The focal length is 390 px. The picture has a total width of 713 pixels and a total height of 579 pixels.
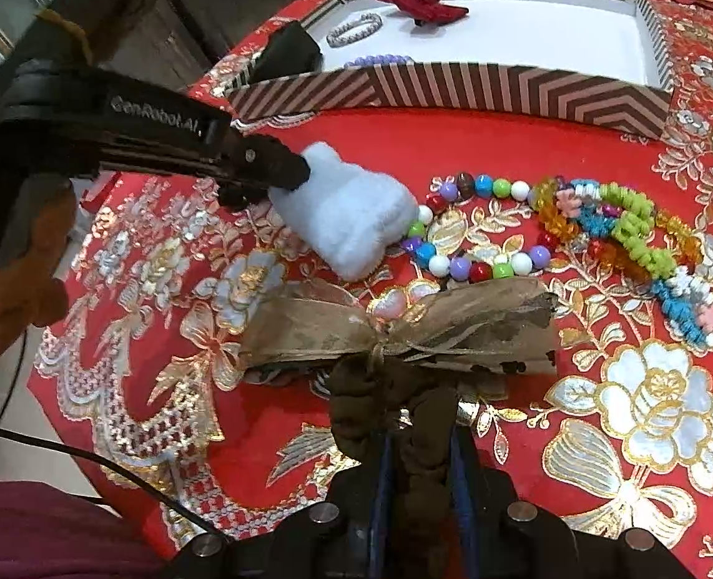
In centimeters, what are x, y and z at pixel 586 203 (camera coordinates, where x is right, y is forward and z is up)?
(9.5, 14.0, 4.0)

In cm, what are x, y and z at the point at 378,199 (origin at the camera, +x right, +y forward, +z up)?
(0.9, 16.6, 4.0)

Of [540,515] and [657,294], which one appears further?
[657,294]

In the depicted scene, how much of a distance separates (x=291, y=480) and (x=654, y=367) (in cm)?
15.7

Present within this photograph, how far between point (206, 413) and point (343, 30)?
0.387m

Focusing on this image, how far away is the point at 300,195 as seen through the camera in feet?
0.573

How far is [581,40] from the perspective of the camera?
0.225 m

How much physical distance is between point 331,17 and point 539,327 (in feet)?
1.396

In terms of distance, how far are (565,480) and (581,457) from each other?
0.010 meters

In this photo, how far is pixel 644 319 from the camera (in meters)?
0.124

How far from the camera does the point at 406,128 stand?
229mm

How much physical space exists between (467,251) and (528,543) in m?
0.131

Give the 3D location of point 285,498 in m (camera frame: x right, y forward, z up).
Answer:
(-0.033, 0.145, -0.087)

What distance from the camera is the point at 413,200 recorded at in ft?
0.559

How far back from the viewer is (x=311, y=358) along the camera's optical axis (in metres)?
0.140

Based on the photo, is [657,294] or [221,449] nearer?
[657,294]

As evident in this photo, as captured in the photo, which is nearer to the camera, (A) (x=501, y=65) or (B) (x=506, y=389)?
(B) (x=506, y=389)

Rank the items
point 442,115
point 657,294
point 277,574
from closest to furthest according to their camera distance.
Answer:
point 277,574, point 657,294, point 442,115

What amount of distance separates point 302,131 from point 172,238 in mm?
125

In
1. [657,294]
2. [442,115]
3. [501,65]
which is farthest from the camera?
[442,115]

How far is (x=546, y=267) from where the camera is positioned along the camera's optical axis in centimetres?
15.1

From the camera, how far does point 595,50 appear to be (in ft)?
0.701

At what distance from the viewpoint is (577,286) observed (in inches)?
5.58
